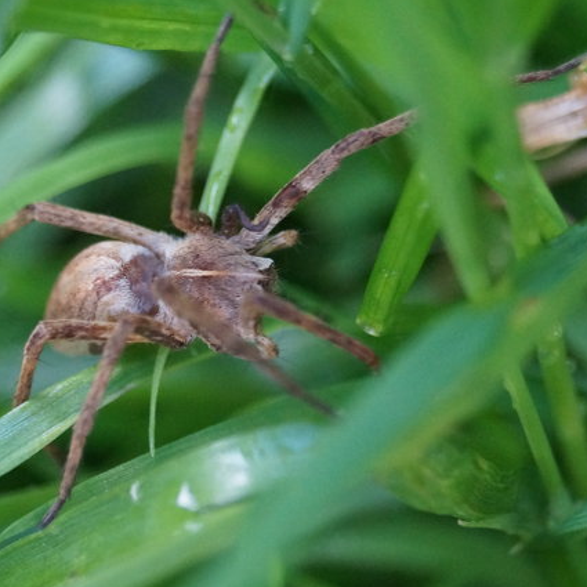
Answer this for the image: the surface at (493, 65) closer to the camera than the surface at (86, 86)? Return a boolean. True
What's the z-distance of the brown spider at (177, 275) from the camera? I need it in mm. I'd say 87 mm.
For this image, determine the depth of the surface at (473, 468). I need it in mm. The camera is 67 mm from the surface at (473, 468).
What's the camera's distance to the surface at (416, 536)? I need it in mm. 85 mm.
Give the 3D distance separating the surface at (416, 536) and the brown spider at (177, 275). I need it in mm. It's about 23 mm.
